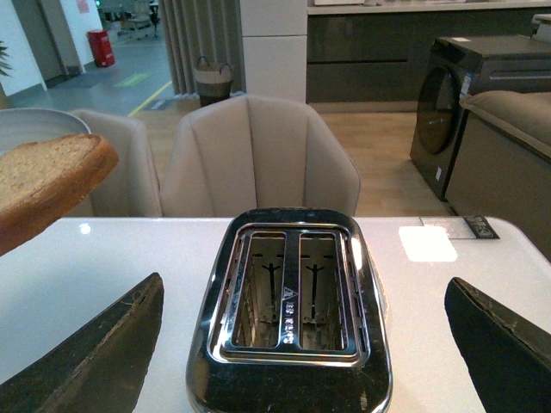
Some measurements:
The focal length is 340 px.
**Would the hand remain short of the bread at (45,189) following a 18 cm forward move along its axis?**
nope

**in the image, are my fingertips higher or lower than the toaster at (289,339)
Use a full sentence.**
The fingertips are higher in the image.

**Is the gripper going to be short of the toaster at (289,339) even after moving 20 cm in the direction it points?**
nope

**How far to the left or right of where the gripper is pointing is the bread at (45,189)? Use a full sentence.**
Compared with the fingertips, the bread at (45,189) sits off to the side by 14.2 cm left.

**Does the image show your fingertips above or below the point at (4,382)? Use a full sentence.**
The fingertips appear above the point at (4,382) in the image.

